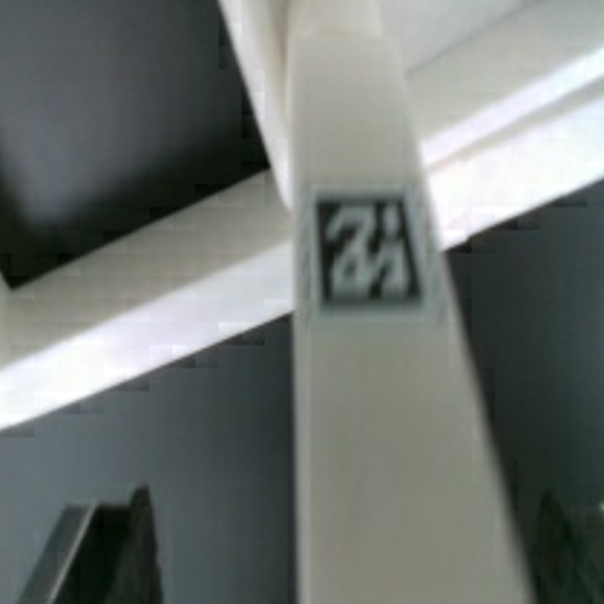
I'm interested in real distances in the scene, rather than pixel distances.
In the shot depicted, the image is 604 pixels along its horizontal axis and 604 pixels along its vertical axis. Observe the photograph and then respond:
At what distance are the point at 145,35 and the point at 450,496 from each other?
144mm

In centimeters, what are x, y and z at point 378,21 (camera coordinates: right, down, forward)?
(2.5, -5.1, 14.5)

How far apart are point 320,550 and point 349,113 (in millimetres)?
67

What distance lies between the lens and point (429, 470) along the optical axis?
7.4 cm

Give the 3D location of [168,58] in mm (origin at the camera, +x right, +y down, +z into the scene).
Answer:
(-50, -51, 171)

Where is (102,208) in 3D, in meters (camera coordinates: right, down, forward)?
(-0.086, -0.023, 0.200)

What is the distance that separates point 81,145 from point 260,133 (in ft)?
0.236

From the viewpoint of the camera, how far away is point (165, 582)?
1.116 ft

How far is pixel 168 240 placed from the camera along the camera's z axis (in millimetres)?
194

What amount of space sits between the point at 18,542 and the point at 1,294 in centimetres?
14.7

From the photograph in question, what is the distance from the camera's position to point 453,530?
7.0 centimetres

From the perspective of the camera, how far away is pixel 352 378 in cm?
8.1

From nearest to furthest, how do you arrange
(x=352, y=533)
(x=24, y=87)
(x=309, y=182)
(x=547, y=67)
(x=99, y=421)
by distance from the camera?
(x=352, y=533) → (x=309, y=182) → (x=547, y=67) → (x=24, y=87) → (x=99, y=421)

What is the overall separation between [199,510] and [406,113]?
232 mm

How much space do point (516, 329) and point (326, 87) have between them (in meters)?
0.160

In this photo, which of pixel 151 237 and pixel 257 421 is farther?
pixel 257 421

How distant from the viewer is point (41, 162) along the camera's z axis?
0.624 feet

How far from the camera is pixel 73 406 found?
0.846 feet

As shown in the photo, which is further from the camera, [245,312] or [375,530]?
[245,312]

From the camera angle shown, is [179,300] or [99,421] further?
[99,421]

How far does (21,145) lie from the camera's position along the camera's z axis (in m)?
0.187

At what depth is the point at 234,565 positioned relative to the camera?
0.331 metres

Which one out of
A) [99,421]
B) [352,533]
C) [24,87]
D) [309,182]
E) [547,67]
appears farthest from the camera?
[99,421]
